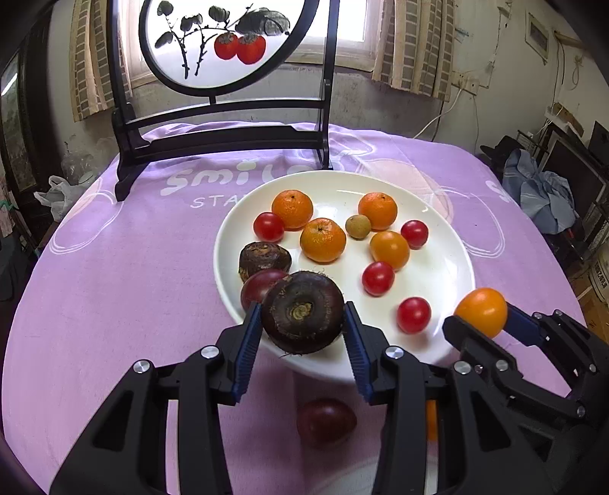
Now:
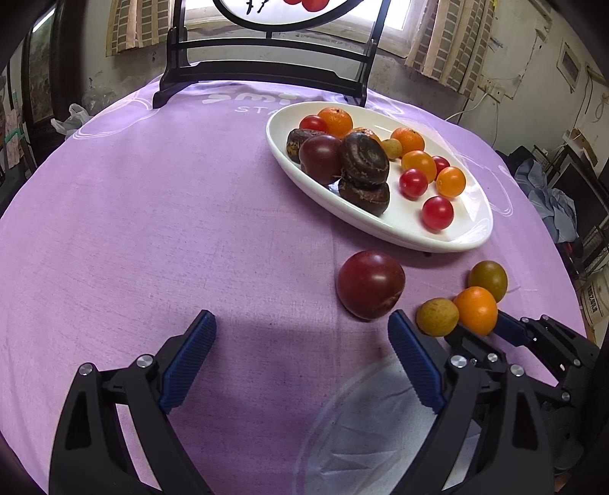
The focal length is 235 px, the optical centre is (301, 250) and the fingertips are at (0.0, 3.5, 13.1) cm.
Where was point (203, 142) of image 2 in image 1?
[164, 260]
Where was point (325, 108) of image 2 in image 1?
[279, 194]
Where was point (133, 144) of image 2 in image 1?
[102, 266]
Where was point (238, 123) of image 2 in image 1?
[195, 226]
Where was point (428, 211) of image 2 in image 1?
[402, 317]
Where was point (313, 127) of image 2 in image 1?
[266, 231]
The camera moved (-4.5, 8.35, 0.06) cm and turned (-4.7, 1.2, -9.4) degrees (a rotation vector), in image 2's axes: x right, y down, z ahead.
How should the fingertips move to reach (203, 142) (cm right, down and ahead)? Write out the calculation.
In image 1: (164, 260)
Lens distortion: too large to triangulate
Estimated depth: about 21.4 cm
Right of the camera: about -10.4 cm
Down from the camera: about -11.4 cm
Offset = (right, down, depth) - fingertips = (-10.4, -11.4, 21.4) - (0.0, 3.5, 13.1) = (-10.4, -14.9, 8.3) cm
Between the fingers? no
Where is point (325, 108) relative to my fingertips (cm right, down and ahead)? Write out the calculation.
In image 1: (279, 194)
Lens distortion: too large to triangulate
Estimated depth: about 23.8 cm
Right of the camera: about 2.8 cm
Down from the camera: about -16.6 cm
Offset = (right, down, depth) - fingertips = (2.8, -16.6, 23.8) - (0.0, 3.5, 13.1) = (2.8, -20.1, 10.7) cm
Between the fingers? no
